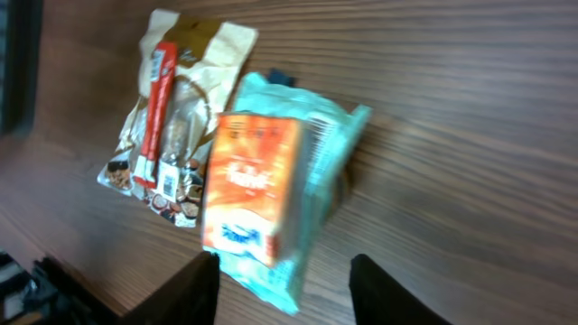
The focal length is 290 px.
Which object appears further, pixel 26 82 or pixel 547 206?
pixel 26 82

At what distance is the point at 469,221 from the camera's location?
0.218 m

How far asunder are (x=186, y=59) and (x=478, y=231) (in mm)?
304

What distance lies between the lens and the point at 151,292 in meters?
0.386

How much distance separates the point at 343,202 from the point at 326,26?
15.7 centimetres

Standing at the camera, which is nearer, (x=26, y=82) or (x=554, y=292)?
(x=554, y=292)

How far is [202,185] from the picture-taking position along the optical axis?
0.321 metres

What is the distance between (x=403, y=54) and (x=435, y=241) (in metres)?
0.150

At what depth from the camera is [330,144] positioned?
0.156m

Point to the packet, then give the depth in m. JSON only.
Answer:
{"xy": [263, 190], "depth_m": 0.143}

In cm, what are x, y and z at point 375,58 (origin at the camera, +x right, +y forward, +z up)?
(7.4, 24.2, 8.6)

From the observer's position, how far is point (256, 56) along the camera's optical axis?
29.3cm

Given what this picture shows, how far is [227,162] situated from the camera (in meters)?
0.154

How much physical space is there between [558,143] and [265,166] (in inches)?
7.79

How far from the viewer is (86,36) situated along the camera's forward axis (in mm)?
420

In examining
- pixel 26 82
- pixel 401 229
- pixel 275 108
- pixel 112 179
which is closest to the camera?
pixel 275 108

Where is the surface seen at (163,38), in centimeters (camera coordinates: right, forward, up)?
(-14.0, 33.1, 14.0)

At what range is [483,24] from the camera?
0.207 m
